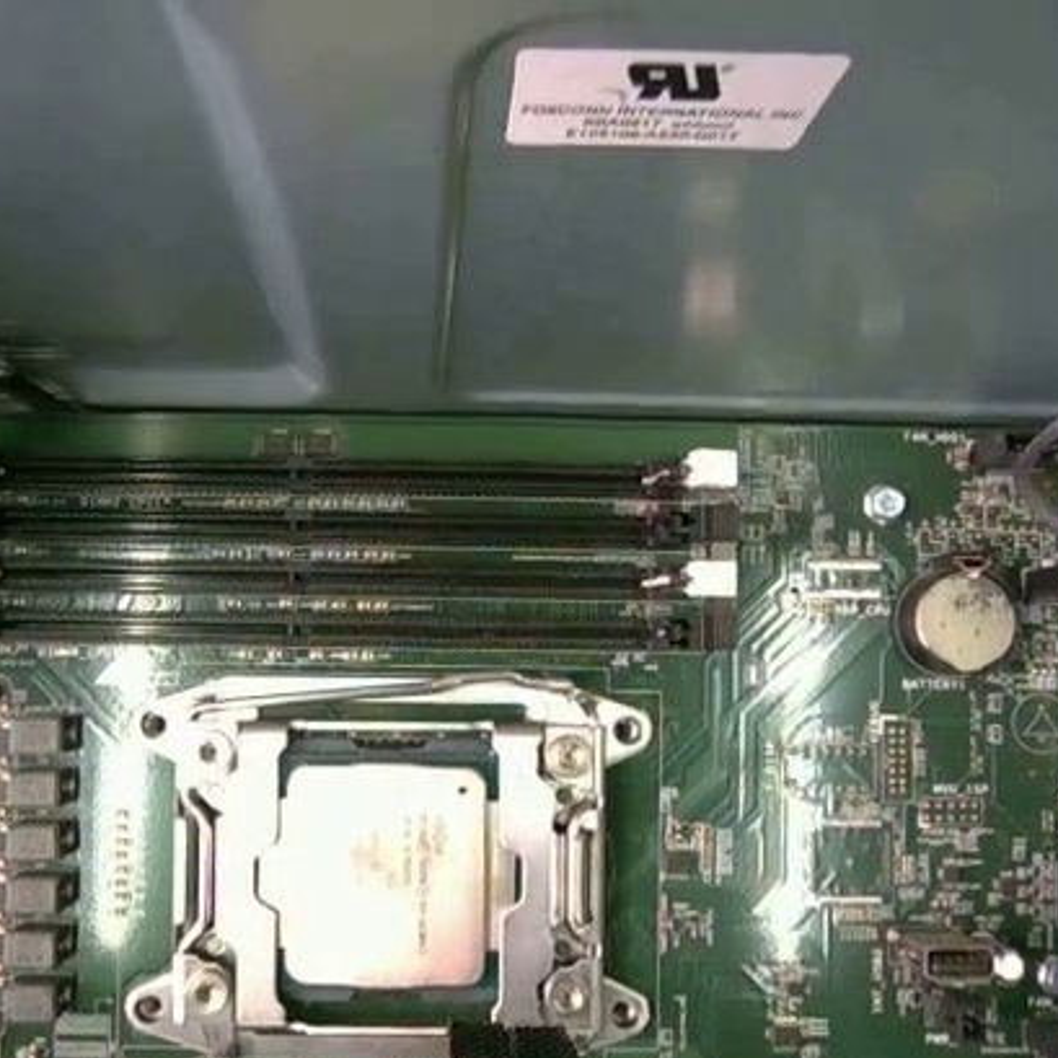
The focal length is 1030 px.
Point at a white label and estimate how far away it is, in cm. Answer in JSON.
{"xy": [578, 97], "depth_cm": 9.7}
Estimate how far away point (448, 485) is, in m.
0.204
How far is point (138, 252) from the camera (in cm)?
14.4
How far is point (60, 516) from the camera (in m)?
0.203
